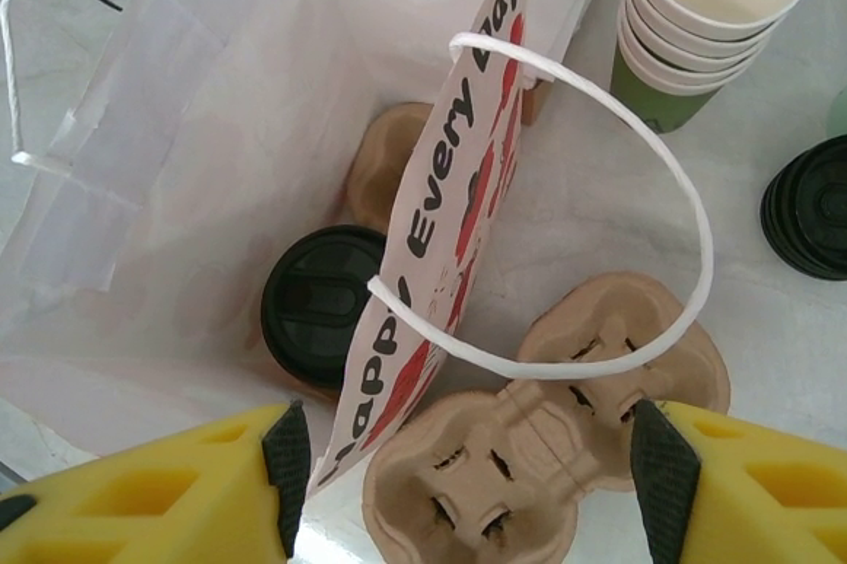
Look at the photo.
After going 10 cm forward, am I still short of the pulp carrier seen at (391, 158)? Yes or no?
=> yes
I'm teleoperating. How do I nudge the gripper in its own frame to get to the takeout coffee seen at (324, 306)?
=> 7.5 cm left, then 10.7 cm down, then 18.7 cm forward
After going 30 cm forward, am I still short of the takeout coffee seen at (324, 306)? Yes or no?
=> no
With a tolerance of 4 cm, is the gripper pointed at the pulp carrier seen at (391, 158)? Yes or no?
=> no
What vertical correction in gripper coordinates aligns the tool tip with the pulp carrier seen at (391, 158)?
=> 7.3 cm down
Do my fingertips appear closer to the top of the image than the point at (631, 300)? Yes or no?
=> no
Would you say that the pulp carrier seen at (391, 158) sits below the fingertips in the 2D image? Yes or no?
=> no
